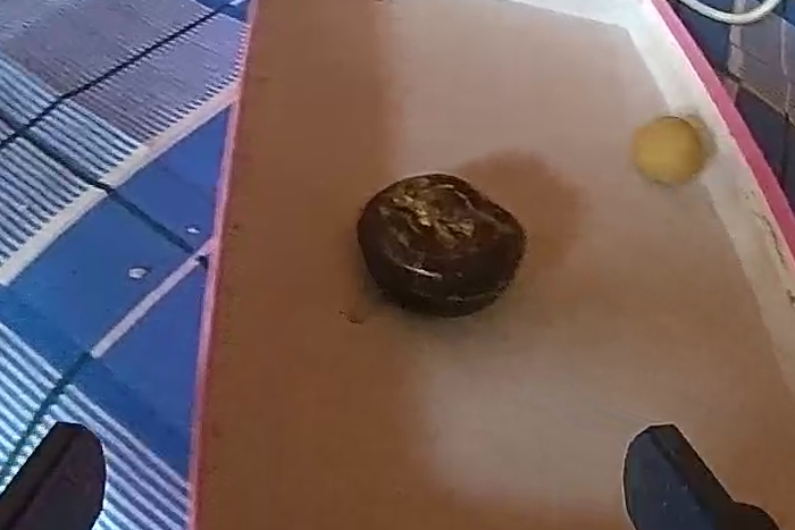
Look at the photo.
Question: Quick one: in the image, is the dark wrinkled fruit at pixel 440,242 right of the pink-rimmed tray at pixel 755,175 or left of it?
(A) left
(B) right
Answer: (A) left

Question: The dark wrinkled fruit at pixel 440,242 doesn't move. Which way, right or left, does the small pale round fruit at pixel 670,151 need to travel in the image to reach it?
(A) right
(B) left
Answer: (B) left

Question: With respect to the picture, does the dark wrinkled fruit at pixel 440,242 head down or up to reach the small pale round fruit at pixel 670,151?
(A) up
(B) down
Answer: (A) up

